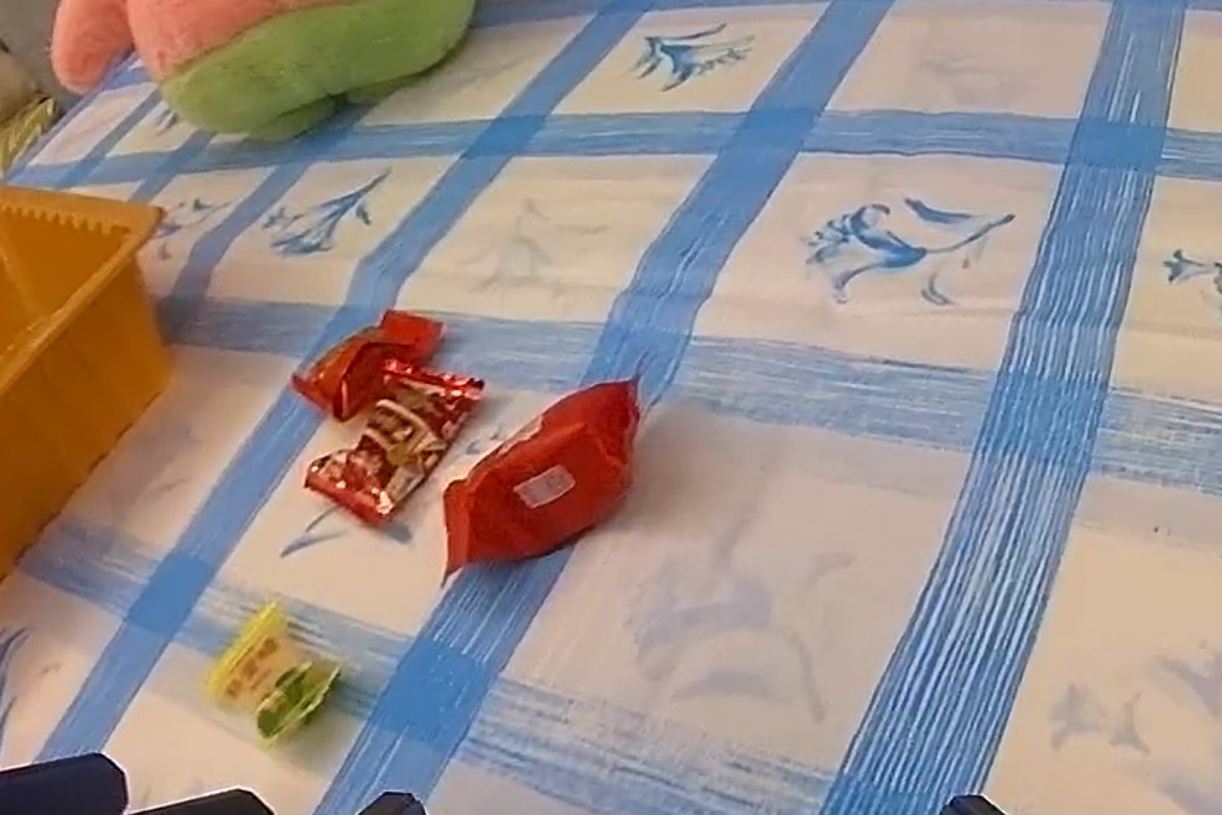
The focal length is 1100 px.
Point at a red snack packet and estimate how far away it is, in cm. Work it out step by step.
Position in the image: (566, 468)
Opposite edges: (446, 564), (639, 413)
Span in pixels = sqrt((639 - 446)**2 + (564 - 413)**2) = 245 px
True span ~ 6.0 cm
Depth = focal length * true span / span in pixels = 1100 * 6.0 / 245 = 26.9 cm
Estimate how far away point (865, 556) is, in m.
0.245
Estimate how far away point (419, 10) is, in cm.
43.4
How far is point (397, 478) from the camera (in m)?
0.301
